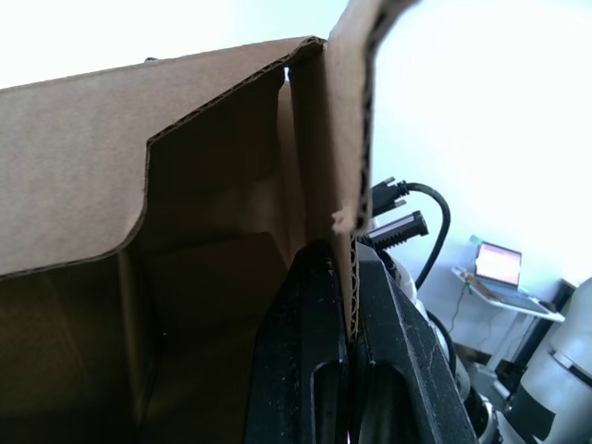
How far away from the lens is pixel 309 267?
0.247ft

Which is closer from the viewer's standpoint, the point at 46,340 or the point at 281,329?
the point at 281,329

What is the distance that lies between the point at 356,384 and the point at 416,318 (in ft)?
0.054

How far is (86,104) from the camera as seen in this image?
59 mm

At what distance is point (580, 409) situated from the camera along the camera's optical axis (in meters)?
0.280

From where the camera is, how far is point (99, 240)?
2.08 inches

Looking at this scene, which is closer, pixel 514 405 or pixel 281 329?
pixel 281 329

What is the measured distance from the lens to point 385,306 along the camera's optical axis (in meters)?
0.067

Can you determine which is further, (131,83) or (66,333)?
(66,333)

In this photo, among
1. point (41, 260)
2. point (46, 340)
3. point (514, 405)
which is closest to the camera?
point (41, 260)

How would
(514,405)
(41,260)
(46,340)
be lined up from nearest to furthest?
(41,260) → (46,340) → (514,405)

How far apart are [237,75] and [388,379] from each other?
5.6 centimetres

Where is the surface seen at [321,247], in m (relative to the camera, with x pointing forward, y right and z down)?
(0.081, 0.006, 0.006)

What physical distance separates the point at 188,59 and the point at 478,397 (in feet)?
1.111

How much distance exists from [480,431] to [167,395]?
0.265 m

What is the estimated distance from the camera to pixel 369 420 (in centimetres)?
6.0

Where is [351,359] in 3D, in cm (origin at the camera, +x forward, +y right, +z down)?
(6.3, 1.0, 2.4)

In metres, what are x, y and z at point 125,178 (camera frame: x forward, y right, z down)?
(0.055, -0.026, -0.006)

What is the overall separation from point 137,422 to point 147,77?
0.115 meters

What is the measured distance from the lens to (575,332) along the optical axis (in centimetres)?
29.2

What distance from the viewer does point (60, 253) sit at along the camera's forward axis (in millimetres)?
52

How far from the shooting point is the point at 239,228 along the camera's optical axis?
148 millimetres

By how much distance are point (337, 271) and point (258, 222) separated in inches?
3.08
